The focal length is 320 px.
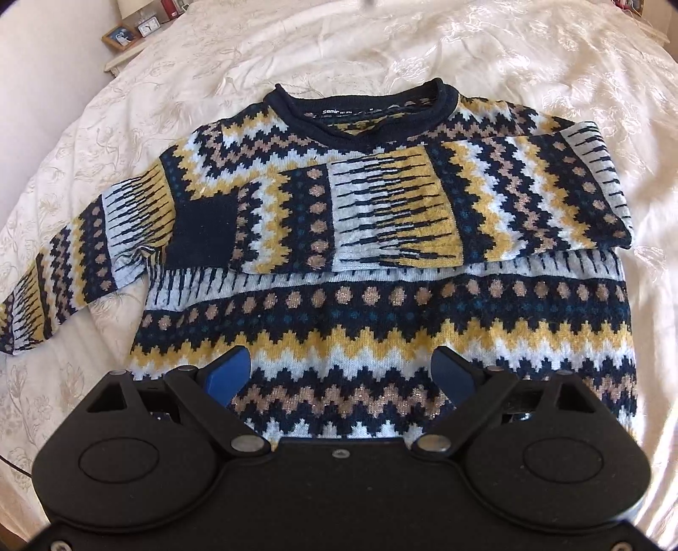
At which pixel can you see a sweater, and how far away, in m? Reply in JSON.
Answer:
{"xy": [381, 237], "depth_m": 0.223}

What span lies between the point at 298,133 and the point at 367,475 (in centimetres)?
30.2

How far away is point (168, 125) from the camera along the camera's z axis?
0.349m

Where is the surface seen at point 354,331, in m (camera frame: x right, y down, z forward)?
(0.008, 0.033, 0.200)

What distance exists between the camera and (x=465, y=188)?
0.229 meters

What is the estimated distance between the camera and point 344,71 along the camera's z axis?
0.320 metres

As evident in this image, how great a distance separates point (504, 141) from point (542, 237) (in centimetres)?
10.5

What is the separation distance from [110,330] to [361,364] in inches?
9.03

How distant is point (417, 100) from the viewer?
28.6cm

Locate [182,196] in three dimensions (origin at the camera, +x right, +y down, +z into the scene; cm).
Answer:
(-16.1, -8.3, 28.1)

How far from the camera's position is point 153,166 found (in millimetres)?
298

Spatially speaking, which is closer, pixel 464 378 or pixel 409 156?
pixel 464 378

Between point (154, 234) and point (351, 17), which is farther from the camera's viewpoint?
point (351, 17)

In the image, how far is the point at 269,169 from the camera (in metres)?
0.276

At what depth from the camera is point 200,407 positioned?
6.8cm

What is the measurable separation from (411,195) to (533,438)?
8.22 inches

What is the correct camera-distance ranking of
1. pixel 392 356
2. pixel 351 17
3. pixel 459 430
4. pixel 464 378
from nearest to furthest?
1. pixel 459 430
2. pixel 464 378
3. pixel 392 356
4. pixel 351 17

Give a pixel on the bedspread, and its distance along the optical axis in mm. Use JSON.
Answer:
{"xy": [529, 55], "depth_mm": 307}

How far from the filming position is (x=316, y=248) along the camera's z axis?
0.754ft
